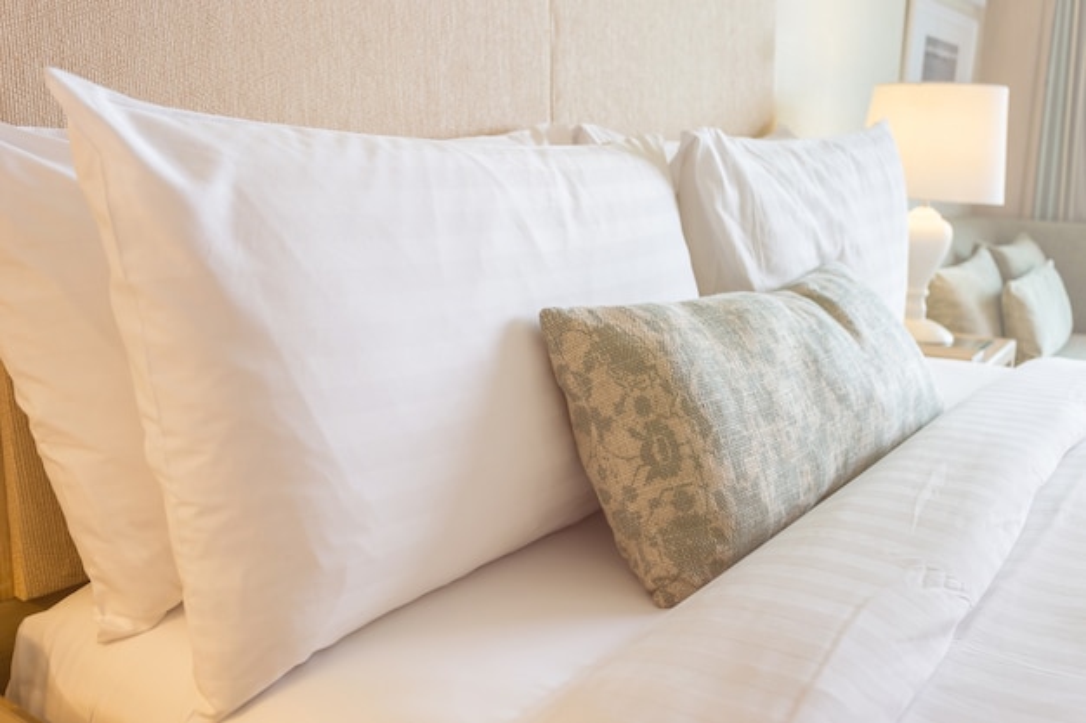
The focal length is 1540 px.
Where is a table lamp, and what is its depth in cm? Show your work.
Location: (941, 170)
Edges: (923, 340), (951, 84)
Apparent span = √((951 - 923)² + (340 - 84)²) = 258 px
Actual span ≈ 57.1 cm
Depth = focal length · actual span / apparent span = 1540 · 57.1 / 258 = 340.8 cm
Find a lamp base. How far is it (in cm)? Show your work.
Location: (922, 273)
Edges: (925, 342), (927, 207)
Apparent span = √((927 - 925)² + (342 - 207)²) = 135 px
Actual span ≈ 30.3 cm
Depth = focal length · actual span / apparent span = 1540 · 30.3 / 135 = 345.6 cm
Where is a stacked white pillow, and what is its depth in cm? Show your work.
Location: (793, 210)
Edges: (679, 198), (908, 222)
Apparent span = √((908 - 679)² + (222 - 198)²) = 230 px
Actual span ≈ 37.6 cm
Depth = focal length · actual span / apparent span = 1540 · 37.6 / 230 = 251.8 cm
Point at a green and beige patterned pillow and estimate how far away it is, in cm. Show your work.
Location: (731, 415)
Edges: (585, 467), (915, 349)
Apparent span = √((915 - 585)² + (467 - 349)²) = 350 px
Actual span ≈ 44.6 cm
Depth = focal length · actual span / apparent span = 1540 · 44.6 / 350 = 196.2 cm
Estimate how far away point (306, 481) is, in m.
1.76
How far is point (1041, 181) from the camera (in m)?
4.78
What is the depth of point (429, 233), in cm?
188.6
